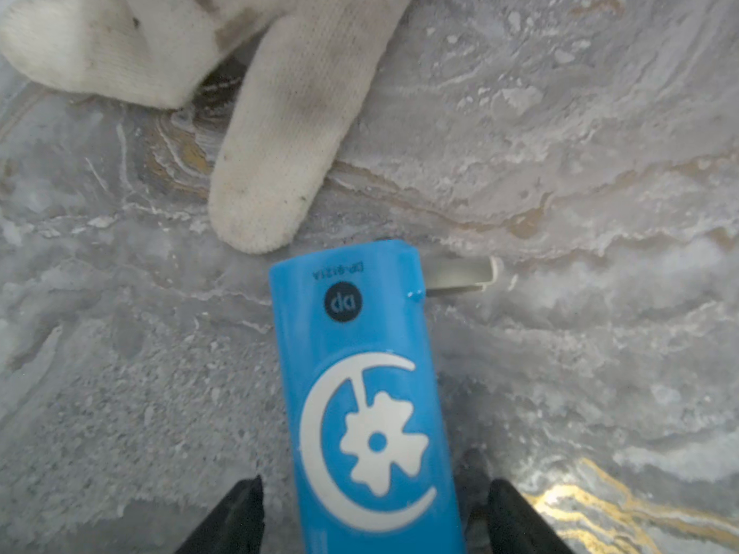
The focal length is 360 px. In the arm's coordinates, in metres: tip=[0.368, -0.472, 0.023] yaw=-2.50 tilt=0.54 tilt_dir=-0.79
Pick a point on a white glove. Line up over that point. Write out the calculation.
White glove: pixel (130, 49)
Going straight down, the gripper lands at: (376, 492)
Error right in the image ≈ -0.072 m
Error up in the image ≈ 0.121 m
Image right, in the arm's axes = (cos(yaw), sin(yaw)) = (cos(-2.50), sin(-2.50)) = (-0.801, -0.598)
Image up, in the arm's axes = (-sin(yaw), cos(yaw)) = (0.598, -0.801)
Move = error right × image right + error up × image up = -0.072 × (-0.801, -0.598) + 0.121 × (0.598, -0.801) = (0.130, -0.054) m
Goal = tip + move = (0.368, -0.472) + (0.130, -0.054) = (0.498, -0.526) m
Length of the move = √(0.130² + (-0.054)²) = 0.141 m
Lined up already (within 0.02 m)? 0.141 ≥ 0.02, so no
